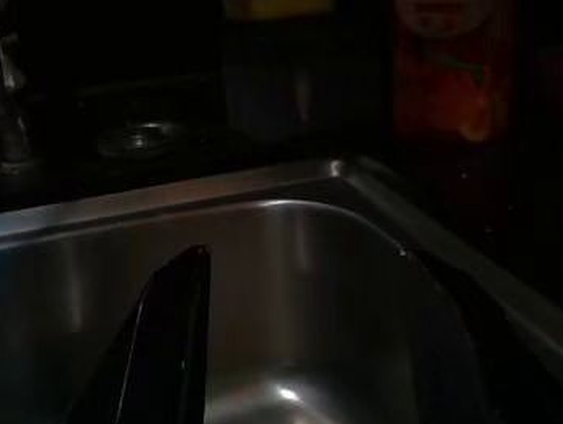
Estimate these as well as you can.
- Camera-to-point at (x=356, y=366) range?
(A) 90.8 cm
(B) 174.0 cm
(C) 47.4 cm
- C
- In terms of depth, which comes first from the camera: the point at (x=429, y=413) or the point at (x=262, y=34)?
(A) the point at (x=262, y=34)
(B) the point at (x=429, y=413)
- B
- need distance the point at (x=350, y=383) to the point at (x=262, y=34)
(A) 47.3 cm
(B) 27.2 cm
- B
